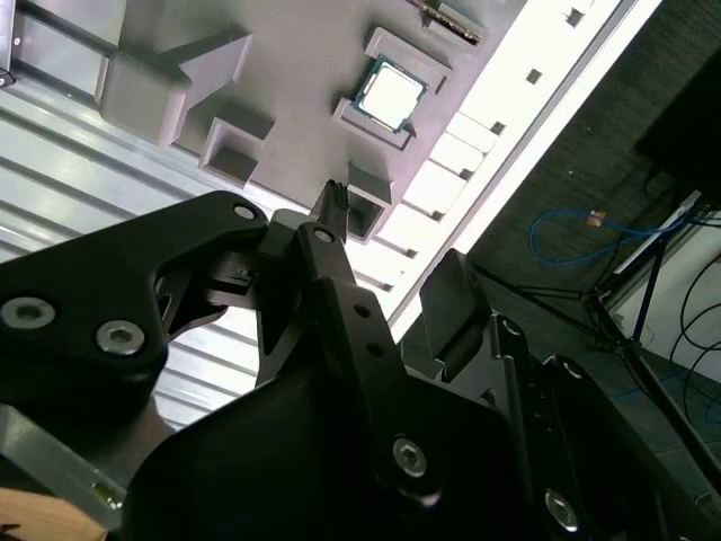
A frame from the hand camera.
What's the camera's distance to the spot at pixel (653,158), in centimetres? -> Approximately 118.3 centimetres.
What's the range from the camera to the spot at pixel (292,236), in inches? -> Roughly 4.7 inches from the viewpoint.
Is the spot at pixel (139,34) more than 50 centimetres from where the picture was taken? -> No.
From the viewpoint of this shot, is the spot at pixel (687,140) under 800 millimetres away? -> No.
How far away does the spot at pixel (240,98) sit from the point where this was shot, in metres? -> 0.305 metres or so.
